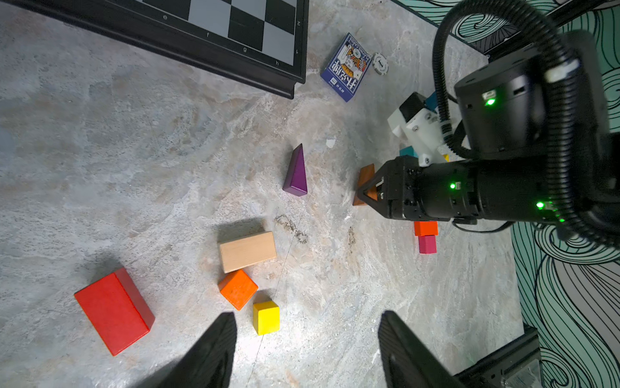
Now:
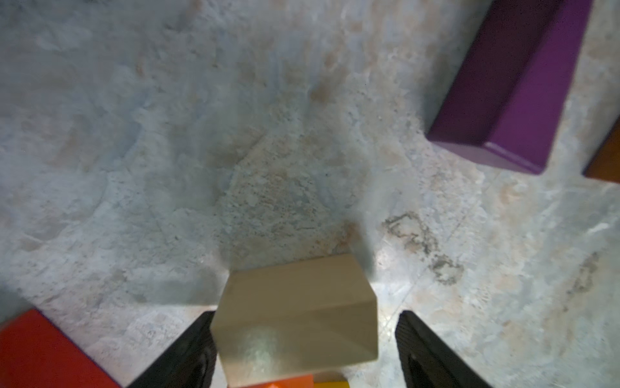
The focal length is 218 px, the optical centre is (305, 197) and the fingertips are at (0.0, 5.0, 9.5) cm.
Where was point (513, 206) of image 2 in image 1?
[317, 211]
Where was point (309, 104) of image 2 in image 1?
[245, 180]
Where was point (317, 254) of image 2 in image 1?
[251, 232]
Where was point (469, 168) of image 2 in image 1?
[298, 198]
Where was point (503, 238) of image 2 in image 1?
[318, 222]
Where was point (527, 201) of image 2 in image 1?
[320, 209]
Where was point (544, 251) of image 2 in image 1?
[333, 227]
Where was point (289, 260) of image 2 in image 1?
[241, 235]
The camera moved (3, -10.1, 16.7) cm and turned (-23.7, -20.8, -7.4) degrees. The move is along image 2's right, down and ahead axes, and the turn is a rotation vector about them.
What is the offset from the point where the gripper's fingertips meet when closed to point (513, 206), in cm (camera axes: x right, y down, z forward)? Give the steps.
Same point in image 1: (317, 211)
Lens distortion: small
Corrected for the turn = (317, 211) rotated by (23.7, 20.8, 7.4) degrees = (411, 121)
Disparity in x = 411 − 513 = -102 px
Pixels from centre = 411 − 305 = 106 px
Depth = (focal length × move right − pixels from centre × move ahead) / disparity = (218 × 3 − 106 × 16.7) / (-102) = (654 − 1770.2) / (-102) = -1116.2 / (-102) = 10.9 cm
Right of the camera = (x − centre x) × depth / focal length = (513 − 305) × 10.9 / 218 = 10.4 cm
Down from the camera = (y − centre y) × depth / focal length = (206 − 197) × 10.9 / 218 = 0.5 cm
From the fingertips = (right, down, depth) − fingertips = (10.4, 0.5, 10.9) − (0.0, 5.0, 9.5) = (10.4, -4.5, 1.4) cm
If I closed now, would that point be between the fingertips? no
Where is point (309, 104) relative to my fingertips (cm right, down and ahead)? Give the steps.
Same point in image 1: (245, 180)
Lens distortion: small
Corrected for the turn = (245, 180) rotated by (23.7, 20.8, 7.4) degrees = (333, 78)
Disparity in y = 78 − 104 = -26 px
Pixels from centre = 78 − 197 = -119 px
Depth = (focal length × move down − pixels from centre × move ahead) / disparity = (218 × (-10.1) − (-119) × 16.7) / (-26) = (-2201.8 − (-1987.3)) / (-26) = -214.5 / (-26) = 8.2 cm
Right of the camera ≈ 0.1 cm
Down from the camera ≈ -3.2 cm
From the fingertips = (right, down, depth) − fingertips = (0.1, -3.2, 8.2) − (0.0, 5.0, 9.5) = (0.1, -8.2, -1.3) cm
If I closed now, would that point be between the fingertips? no
